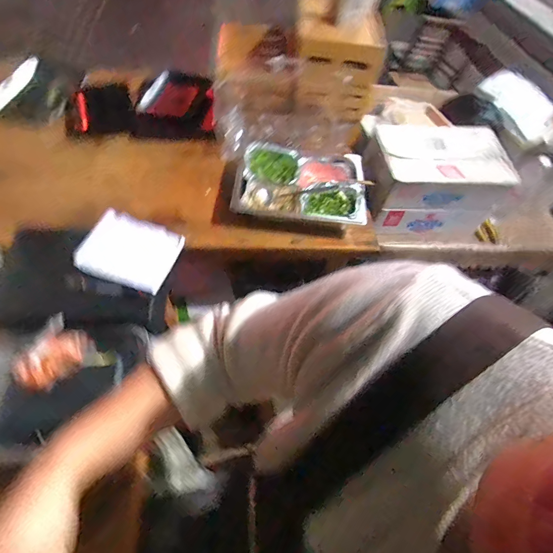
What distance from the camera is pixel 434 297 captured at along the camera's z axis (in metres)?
0.202

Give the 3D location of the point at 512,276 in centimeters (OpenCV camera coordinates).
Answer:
(80.1, -0.1, 118.6)

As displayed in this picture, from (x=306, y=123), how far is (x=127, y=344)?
72.6cm

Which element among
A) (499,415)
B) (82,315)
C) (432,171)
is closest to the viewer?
(499,415)

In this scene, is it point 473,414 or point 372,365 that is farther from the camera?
point 372,365

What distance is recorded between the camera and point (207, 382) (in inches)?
13.54

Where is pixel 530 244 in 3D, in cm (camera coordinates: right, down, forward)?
(79.1, -10.1, 108.6)

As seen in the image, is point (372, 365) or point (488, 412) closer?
point (488, 412)

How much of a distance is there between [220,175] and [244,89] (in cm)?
24.9

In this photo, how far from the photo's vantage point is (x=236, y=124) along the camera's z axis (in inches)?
38.25

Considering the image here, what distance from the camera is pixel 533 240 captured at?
42.67 inches

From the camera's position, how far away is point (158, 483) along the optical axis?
92.0 centimetres

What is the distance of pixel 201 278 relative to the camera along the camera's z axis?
107.9 centimetres

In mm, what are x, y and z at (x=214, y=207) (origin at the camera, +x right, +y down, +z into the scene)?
(-155, -171, 866)

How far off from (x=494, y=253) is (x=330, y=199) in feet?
1.781

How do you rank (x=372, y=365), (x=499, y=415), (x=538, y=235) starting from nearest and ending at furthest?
(x=499, y=415)
(x=372, y=365)
(x=538, y=235)

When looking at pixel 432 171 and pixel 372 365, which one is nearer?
pixel 372 365

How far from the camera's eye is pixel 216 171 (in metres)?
0.933

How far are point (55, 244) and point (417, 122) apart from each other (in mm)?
1123

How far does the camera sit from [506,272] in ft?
3.777

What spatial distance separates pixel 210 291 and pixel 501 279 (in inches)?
38.22

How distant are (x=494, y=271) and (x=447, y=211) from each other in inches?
13.45

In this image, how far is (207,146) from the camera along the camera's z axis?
38.58 inches
